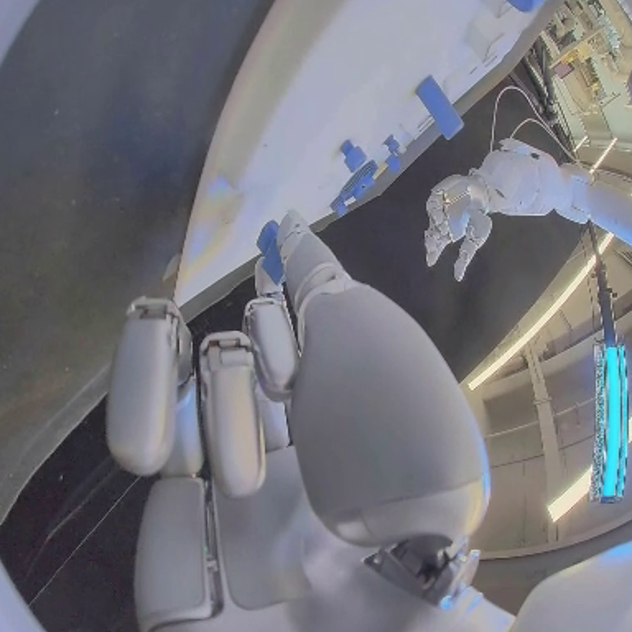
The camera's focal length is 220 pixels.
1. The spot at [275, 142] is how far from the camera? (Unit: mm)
75 mm.
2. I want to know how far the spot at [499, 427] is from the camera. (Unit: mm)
2071 mm.
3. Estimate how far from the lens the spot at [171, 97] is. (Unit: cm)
4.5 cm.
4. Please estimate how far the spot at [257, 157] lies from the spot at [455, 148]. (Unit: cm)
89.1 cm.
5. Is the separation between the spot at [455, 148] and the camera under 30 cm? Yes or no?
No.
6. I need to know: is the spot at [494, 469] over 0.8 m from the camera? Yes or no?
Yes.
